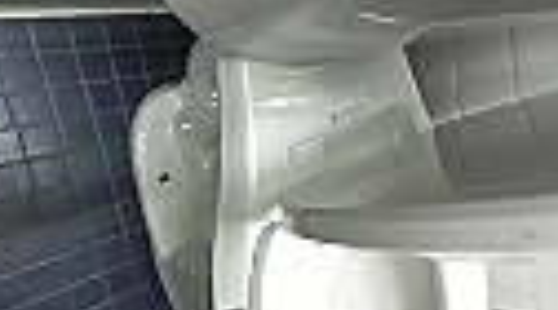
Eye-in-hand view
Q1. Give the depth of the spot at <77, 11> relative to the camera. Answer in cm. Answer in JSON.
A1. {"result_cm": 67}

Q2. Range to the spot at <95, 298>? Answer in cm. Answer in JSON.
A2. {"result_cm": 67}

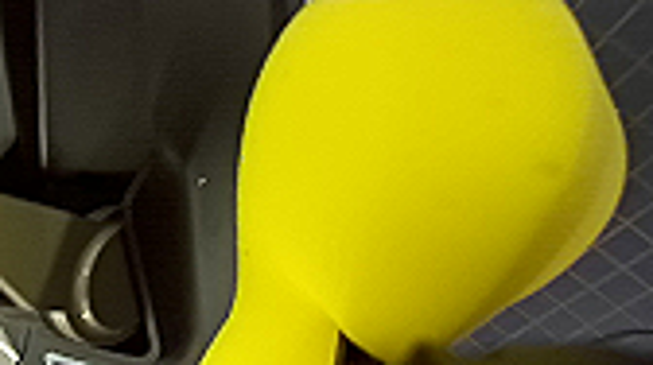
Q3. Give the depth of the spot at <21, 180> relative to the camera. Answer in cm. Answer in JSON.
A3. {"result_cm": 39}

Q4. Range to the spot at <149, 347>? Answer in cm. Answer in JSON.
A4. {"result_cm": 34}

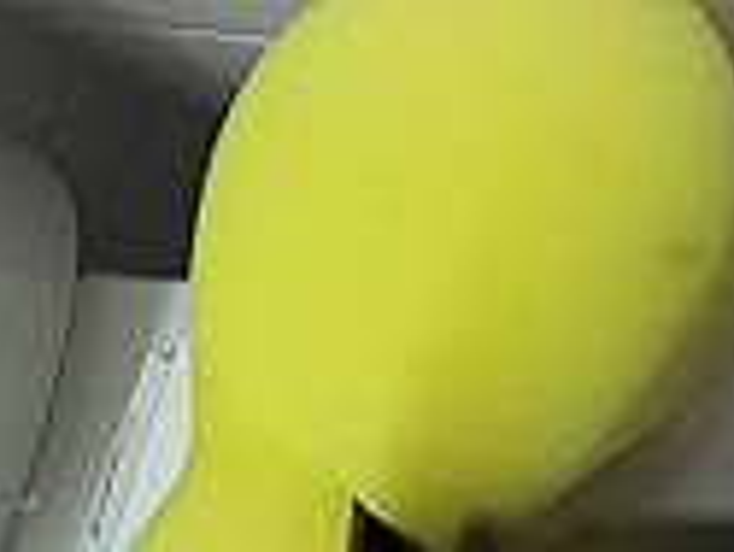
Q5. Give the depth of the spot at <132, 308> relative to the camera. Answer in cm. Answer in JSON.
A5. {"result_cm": 29}

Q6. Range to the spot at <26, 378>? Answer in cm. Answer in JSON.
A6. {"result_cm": 28}

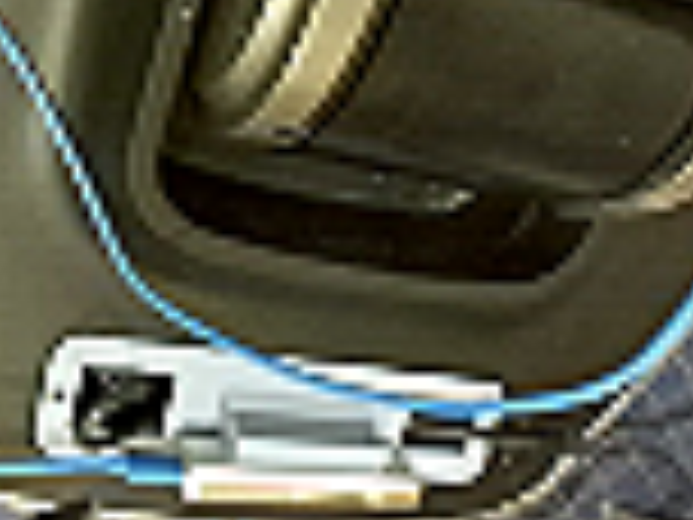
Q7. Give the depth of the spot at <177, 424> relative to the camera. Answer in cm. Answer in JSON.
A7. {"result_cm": 33}

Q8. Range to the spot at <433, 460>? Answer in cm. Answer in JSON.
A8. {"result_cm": 42}

